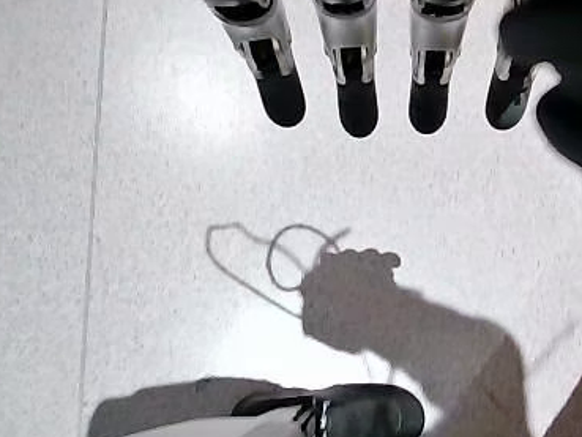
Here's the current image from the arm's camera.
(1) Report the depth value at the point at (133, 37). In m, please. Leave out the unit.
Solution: 0.622
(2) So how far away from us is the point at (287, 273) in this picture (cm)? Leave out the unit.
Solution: 54.9
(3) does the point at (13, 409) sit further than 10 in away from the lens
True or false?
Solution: true
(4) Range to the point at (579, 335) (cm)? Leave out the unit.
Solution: 50.0
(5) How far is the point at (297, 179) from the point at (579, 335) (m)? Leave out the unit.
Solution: 0.362
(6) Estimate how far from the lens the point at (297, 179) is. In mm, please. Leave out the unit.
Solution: 570
